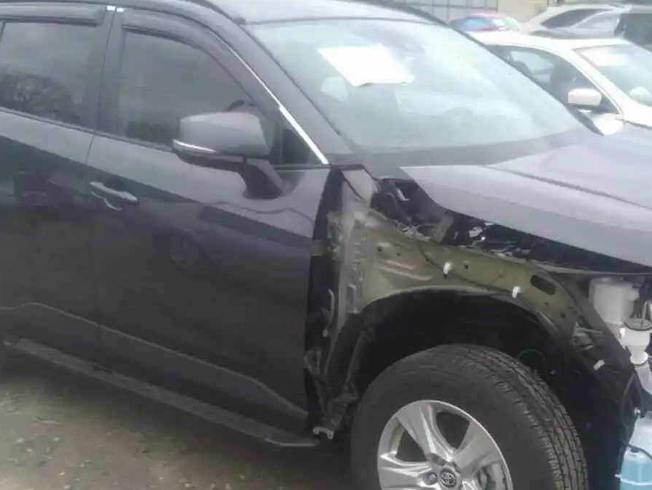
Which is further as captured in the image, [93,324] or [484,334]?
[93,324]

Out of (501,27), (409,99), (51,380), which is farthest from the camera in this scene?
(501,27)

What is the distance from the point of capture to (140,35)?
14.1 ft

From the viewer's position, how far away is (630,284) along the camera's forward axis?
314 cm

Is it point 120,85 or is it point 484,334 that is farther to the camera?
point 120,85

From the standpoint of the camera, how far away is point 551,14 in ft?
59.4

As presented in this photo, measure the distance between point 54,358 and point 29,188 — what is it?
0.74m

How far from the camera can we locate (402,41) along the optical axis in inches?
177

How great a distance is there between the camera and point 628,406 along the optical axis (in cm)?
309

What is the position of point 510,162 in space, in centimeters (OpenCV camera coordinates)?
(66, -29, 383)

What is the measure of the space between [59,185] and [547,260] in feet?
6.86

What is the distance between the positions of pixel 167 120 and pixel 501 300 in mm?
1554

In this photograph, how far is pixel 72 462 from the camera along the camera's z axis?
4480 mm

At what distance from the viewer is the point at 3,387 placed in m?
5.28

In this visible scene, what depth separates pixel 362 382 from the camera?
3714 mm

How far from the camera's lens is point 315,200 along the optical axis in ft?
11.8

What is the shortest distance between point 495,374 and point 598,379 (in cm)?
31

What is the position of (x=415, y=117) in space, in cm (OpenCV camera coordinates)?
(33, -46, 399)

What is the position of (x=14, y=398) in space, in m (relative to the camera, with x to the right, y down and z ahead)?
(-1.47, 0.73, 5.15)

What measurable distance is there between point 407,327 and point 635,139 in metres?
1.46

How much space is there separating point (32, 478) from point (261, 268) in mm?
1443

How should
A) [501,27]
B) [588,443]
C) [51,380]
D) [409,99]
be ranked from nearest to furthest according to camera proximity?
[588,443]
[409,99]
[51,380]
[501,27]

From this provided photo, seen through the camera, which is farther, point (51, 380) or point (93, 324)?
point (51, 380)
